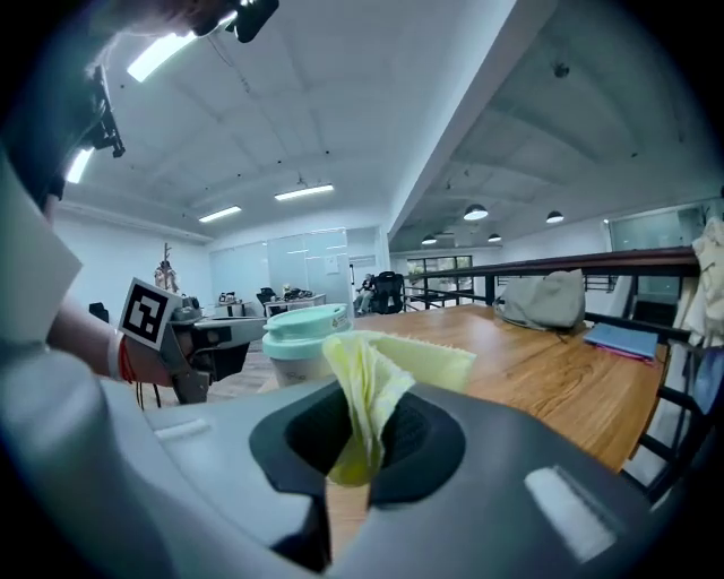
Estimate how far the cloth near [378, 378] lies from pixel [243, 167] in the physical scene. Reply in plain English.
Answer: As the crow flies, pixel [243, 167] to the cloth near [378, 378] is 4.64 m.
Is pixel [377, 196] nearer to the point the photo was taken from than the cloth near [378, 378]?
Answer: No.
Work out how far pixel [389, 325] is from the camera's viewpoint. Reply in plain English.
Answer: The estimated depth of pixel [389, 325] from the camera is 0.78 m.
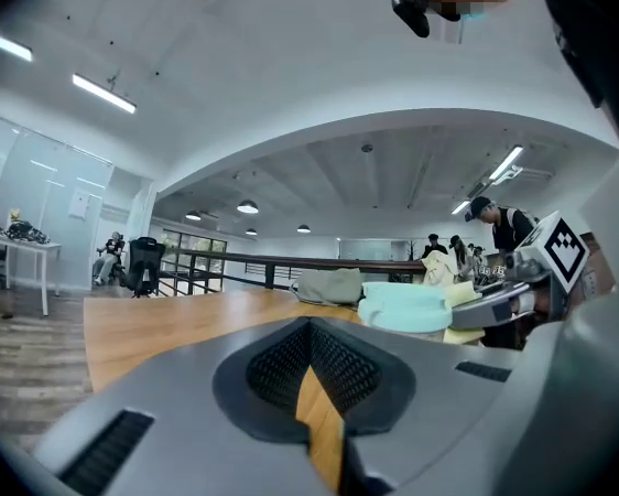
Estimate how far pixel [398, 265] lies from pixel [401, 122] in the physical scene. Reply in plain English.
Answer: As the crow flies, pixel [401, 122] to pixel [398, 265] is 1.19 m.
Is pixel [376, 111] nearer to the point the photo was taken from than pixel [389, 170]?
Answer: Yes.
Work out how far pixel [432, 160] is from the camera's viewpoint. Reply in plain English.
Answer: The estimated depth of pixel [432, 160] from the camera is 2.99 m.
